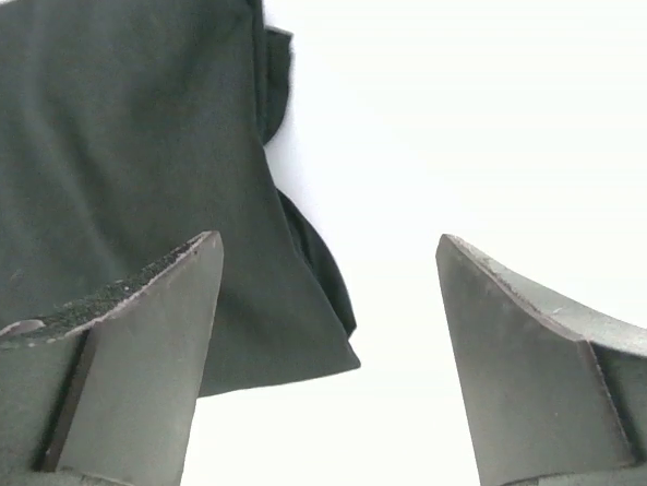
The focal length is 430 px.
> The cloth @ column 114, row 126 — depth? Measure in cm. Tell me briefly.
24.1 centimetres from the camera.
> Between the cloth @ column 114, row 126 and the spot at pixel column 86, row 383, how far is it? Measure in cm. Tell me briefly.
About 21.0 centimetres.
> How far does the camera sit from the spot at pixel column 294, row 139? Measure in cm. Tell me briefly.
The spot at pixel column 294, row 139 sits about 22.8 centimetres away.
